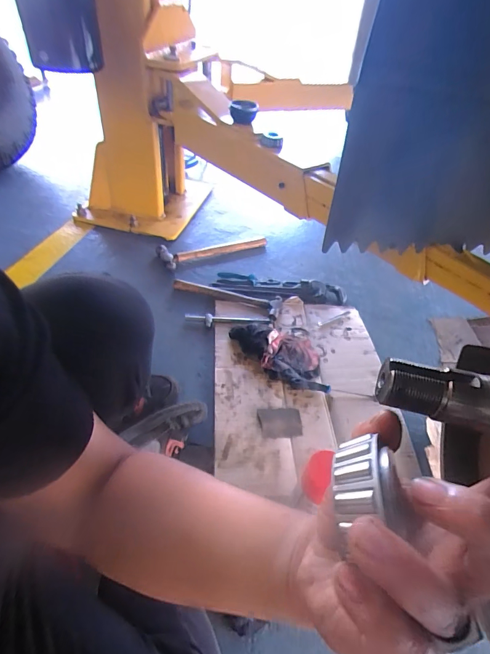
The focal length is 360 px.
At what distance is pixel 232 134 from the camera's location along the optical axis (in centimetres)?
89.3

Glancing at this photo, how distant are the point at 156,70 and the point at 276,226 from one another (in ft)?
2.839

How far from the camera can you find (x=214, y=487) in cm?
29.6

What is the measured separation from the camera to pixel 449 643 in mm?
134

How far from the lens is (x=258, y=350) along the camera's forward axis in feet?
3.042

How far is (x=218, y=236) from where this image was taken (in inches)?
54.05

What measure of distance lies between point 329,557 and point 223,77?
5.141 feet

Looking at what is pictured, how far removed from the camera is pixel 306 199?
0.794m

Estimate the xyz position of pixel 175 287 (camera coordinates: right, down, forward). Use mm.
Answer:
(-210, -120, 1090)

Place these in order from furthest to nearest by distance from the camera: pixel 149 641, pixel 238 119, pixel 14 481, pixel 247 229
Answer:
pixel 247 229 > pixel 238 119 > pixel 149 641 > pixel 14 481

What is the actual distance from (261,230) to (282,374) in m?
1.043

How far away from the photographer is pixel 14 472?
261 millimetres

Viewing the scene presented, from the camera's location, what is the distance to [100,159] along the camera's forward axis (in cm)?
128.0

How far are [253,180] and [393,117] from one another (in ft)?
1.368

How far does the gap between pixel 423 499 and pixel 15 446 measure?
0.855 ft

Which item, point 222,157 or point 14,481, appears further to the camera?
point 222,157

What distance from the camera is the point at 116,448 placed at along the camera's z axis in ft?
1.139

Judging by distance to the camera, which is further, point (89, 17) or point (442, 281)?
point (89, 17)

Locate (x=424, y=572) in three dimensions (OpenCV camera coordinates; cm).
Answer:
(6.3, 8.6, 12.6)

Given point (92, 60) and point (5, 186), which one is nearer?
point (92, 60)

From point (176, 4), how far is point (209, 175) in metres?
0.769

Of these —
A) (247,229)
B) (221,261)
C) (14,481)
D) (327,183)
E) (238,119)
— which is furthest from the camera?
(247,229)

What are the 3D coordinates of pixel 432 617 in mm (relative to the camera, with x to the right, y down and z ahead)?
(67, 104, 128)
